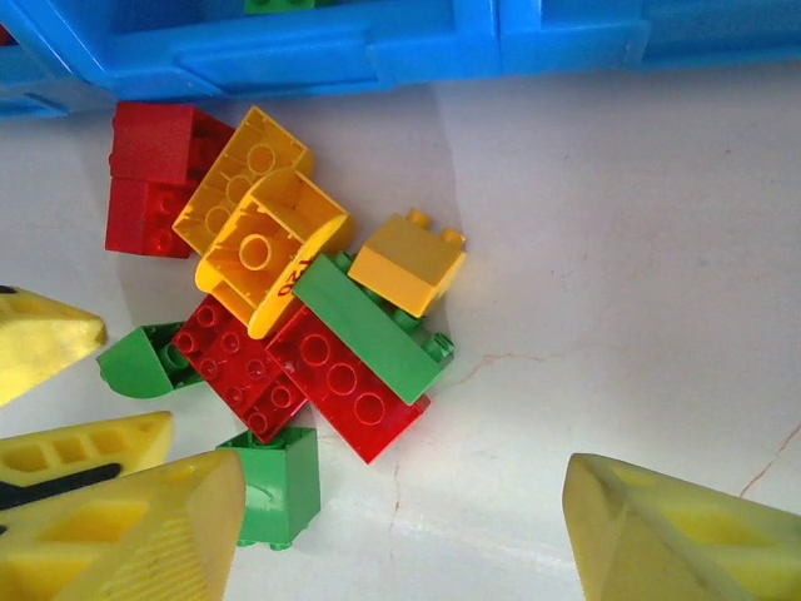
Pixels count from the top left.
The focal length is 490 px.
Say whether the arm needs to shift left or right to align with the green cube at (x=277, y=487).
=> The green cube at (x=277, y=487)? left.
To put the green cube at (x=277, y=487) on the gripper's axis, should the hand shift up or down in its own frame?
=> The gripper should go down.
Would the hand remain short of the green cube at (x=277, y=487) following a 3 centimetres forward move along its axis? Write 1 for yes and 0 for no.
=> 1
